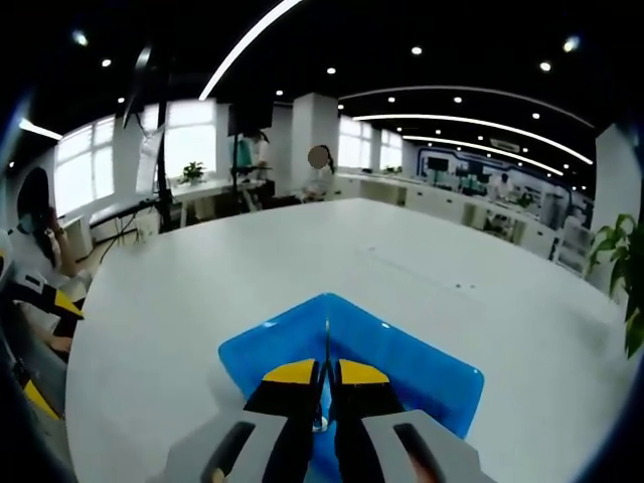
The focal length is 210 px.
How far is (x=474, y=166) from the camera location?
400.2cm

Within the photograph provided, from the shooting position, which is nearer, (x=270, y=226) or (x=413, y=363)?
(x=413, y=363)

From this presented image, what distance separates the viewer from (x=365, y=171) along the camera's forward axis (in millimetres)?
5574

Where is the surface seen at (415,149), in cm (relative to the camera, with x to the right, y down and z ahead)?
(284.3, -343.8, 556.2)

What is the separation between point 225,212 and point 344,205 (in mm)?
1978

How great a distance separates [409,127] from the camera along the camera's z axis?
16.520ft

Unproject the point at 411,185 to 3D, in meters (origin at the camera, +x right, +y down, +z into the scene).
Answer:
(1.118, -0.949, 2.455)

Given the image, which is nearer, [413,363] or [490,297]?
[413,363]

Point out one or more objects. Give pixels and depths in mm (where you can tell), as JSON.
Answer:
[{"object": "tweezers", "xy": [326, 341]}, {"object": "container", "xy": [404, 367], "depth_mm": 155}]

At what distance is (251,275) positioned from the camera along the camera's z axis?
0.332 m

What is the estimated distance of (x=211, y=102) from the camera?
9.932 feet

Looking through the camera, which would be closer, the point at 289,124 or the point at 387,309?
the point at 387,309

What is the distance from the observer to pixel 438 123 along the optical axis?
13.983ft

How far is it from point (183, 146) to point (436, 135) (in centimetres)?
643.5

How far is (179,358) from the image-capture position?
0.549ft

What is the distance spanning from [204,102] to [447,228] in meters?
4.795

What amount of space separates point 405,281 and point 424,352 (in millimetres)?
202

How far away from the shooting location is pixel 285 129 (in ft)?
13.783
